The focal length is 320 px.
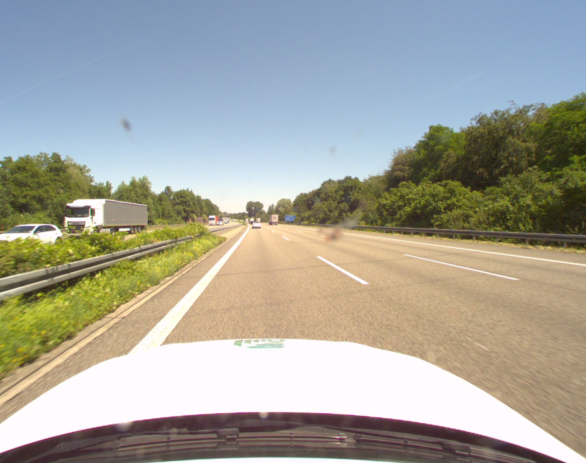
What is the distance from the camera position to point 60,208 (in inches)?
1455

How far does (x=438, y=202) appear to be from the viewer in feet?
103

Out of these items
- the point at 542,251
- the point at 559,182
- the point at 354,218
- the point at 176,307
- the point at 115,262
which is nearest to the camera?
the point at 176,307

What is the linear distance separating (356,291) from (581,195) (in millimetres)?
18611

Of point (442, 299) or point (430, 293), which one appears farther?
point (430, 293)

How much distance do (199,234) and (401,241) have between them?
13162mm

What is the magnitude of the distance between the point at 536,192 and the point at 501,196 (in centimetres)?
195

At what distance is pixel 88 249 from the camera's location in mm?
6601

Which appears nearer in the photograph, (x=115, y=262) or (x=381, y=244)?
(x=115, y=262)

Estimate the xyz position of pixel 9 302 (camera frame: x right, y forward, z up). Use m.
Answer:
(-3.81, 3.88, -0.94)

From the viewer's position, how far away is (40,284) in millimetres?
4776

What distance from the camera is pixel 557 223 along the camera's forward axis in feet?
65.6

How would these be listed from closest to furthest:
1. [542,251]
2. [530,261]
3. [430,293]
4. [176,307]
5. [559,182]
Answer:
1. [176,307]
2. [430,293]
3. [530,261]
4. [542,251]
5. [559,182]

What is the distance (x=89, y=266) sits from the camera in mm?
6397

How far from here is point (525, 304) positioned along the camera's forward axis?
19.8ft

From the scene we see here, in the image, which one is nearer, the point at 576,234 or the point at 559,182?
the point at 576,234

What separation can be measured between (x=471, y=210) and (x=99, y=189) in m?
58.1

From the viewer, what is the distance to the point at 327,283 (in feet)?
25.6

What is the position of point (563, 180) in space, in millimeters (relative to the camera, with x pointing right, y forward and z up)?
(15210, 20193, 2925)

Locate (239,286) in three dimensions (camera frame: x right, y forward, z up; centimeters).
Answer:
(-128, 740, -126)

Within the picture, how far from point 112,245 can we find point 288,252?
868cm

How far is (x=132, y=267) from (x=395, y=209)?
38754mm

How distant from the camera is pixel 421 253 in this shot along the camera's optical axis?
1435 centimetres
